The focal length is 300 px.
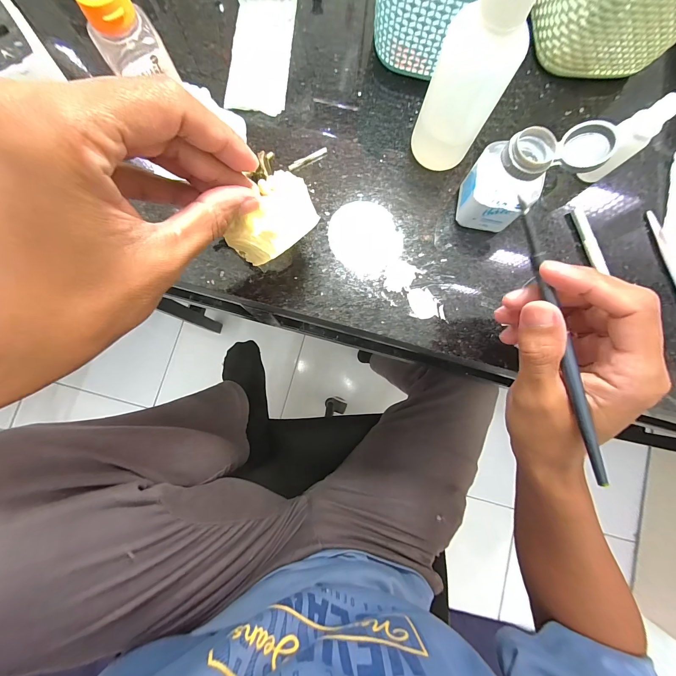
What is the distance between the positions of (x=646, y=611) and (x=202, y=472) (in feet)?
4.196

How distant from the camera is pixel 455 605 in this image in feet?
2.979

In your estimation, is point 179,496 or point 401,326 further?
point 179,496

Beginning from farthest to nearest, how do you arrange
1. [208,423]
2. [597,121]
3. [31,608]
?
[208,423] → [597,121] → [31,608]

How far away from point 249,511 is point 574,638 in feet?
1.066

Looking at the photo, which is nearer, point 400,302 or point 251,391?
point 400,302

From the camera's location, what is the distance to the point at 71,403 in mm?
945

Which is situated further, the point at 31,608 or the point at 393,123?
the point at 393,123

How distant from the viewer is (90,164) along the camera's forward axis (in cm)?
9.2

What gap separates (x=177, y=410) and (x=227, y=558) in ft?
0.548

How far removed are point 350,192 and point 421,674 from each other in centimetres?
35.9

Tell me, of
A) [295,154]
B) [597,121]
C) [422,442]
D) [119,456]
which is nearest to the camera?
[597,121]

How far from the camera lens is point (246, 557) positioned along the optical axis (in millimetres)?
331

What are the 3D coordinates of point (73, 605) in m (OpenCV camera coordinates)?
(-0.156, 0.158, 0.176)

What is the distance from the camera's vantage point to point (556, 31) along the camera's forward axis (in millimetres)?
238

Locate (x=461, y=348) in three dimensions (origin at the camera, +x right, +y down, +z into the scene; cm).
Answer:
(9.7, 0.9, 23.5)

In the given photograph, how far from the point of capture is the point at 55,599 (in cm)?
16.7

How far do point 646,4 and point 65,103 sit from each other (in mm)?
355

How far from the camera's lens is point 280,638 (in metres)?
0.237

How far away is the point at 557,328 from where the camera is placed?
0.154 m

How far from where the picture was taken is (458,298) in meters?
0.239

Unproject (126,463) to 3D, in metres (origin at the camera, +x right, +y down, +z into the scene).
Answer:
(-0.161, 0.095, 0.226)

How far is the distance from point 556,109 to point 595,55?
0.122 ft
